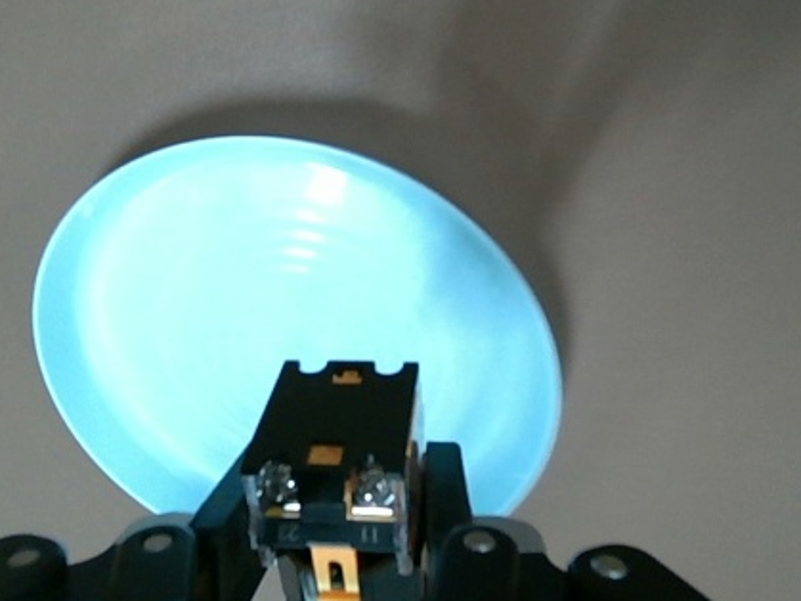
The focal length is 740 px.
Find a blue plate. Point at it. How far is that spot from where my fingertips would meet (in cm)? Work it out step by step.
Where the fingertips would meet: pixel (347, 508), depth ≈ 16.4 cm
Blue plate: pixel (220, 259), depth ≈ 24.7 cm
Forward = object depth - fingertip depth = 24.7 - 16.4 = 8.3 cm
Right of the fingertips ≈ -4.7 cm
Down from the fingertips ≈ -5.2 cm
Straight-line distance = sqrt(forward^2 + right^2 + down^2) = sqrt(8.3^2 + (-4.7)^2 + (-5.2)^2) = 10.9 cm
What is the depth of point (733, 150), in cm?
21.2
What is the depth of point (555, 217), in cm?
23.0
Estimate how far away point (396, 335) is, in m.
0.252
